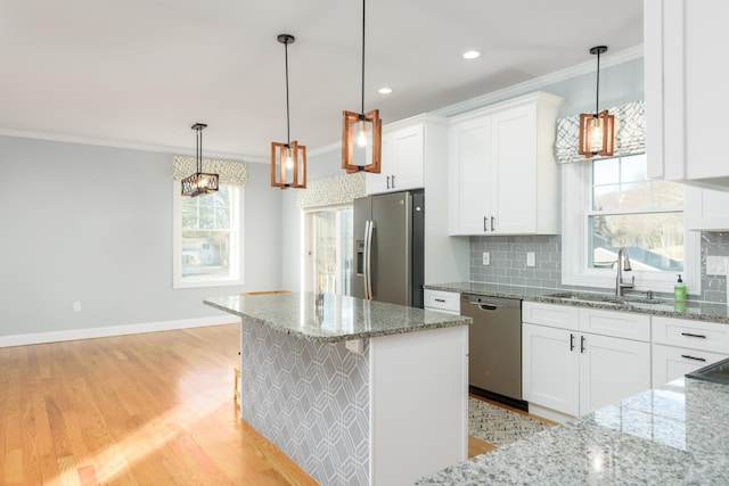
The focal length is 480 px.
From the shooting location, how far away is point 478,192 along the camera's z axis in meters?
4.08

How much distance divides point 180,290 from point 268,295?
3.72 metres

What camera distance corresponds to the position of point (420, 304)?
4.21 metres

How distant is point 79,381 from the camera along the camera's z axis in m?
4.32

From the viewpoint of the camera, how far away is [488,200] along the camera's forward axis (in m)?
3.99

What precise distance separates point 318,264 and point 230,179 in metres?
1.84

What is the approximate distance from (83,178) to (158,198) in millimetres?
927

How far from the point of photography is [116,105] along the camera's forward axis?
15.3 ft

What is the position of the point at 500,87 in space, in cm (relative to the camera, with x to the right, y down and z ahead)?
(119, -136, 414)

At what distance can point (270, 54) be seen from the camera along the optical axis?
3.46 m

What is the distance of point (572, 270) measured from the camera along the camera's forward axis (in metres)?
3.71

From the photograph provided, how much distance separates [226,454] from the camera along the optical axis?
285 centimetres

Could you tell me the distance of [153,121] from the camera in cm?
525

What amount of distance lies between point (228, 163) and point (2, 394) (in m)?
4.10

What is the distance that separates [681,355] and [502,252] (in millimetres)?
1774

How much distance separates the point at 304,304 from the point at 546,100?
2.41 metres

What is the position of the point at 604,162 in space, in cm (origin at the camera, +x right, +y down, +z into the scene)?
(184, -62, 365)

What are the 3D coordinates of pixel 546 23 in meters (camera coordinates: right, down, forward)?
(1.13, -1.37, 2.96)

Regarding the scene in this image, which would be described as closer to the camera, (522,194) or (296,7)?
(296,7)

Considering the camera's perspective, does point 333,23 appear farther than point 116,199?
No

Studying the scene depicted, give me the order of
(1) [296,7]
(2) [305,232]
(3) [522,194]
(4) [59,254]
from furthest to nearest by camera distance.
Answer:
1. (2) [305,232]
2. (4) [59,254]
3. (3) [522,194]
4. (1) [296,7]

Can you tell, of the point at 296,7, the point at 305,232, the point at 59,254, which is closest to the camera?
the point at 296,7

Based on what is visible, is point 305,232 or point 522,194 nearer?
point 522,194
